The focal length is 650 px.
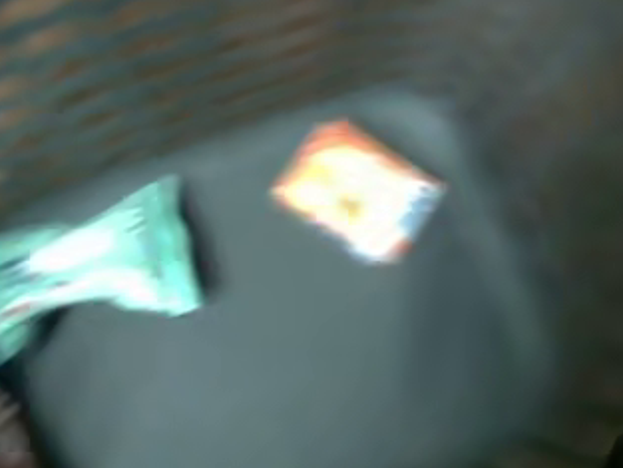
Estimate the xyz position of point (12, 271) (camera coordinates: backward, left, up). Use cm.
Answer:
(-34.5, 16.3, -2.1)

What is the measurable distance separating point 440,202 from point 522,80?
0.325 ft

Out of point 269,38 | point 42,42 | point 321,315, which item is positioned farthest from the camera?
point 321,315

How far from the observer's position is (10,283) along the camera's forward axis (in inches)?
13.48

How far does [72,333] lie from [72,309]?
0.045ft

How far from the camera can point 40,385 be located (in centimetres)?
36.0

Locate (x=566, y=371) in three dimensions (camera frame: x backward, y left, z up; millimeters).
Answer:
(-369, -144, -78)

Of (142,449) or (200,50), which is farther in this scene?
(142,449)

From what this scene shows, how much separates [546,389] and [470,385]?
1.68 inches

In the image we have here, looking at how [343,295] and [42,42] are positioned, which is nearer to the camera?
[42,42]

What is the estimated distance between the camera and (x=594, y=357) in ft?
1.142

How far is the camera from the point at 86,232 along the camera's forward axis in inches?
14.04

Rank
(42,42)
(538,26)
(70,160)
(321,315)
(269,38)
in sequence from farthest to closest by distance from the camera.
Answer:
(321,315)
(70,160)
(269,38)
(538,26)
(42,42)

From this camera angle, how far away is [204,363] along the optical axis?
1.211ft

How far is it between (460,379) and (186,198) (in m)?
0.194

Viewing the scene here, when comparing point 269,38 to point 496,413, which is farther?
point 496,413

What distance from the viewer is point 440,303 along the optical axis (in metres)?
0.386

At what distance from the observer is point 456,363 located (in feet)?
1.241

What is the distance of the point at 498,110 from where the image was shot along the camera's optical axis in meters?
0.352

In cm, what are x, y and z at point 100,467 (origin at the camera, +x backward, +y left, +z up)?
(-35.2, 11.7, -12.9)

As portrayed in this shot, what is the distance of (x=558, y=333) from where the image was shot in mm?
372

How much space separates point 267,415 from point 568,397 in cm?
16.9

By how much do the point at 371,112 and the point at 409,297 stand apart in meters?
0.118
